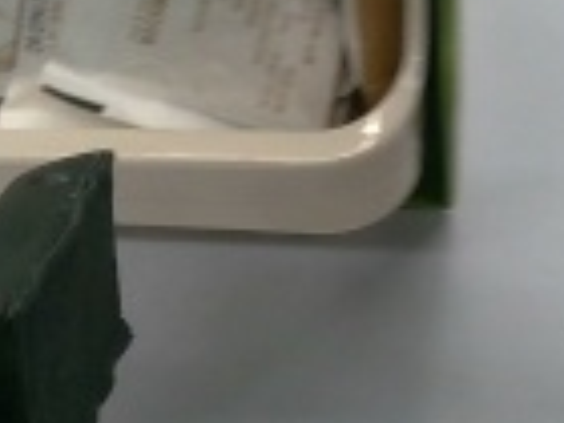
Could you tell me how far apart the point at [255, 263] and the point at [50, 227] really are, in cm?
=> Around 11.0 cm, point to point.
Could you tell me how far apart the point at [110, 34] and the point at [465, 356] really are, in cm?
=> Around 8.9 cm, point to point.
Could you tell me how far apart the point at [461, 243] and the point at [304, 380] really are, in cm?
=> Around 4.4 cm, point to point.
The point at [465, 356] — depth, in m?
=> I'd estimate 0.169 m.
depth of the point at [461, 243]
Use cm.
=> Roughly 18.4 cm.
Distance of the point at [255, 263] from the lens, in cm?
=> Looks like 19.0 cm.
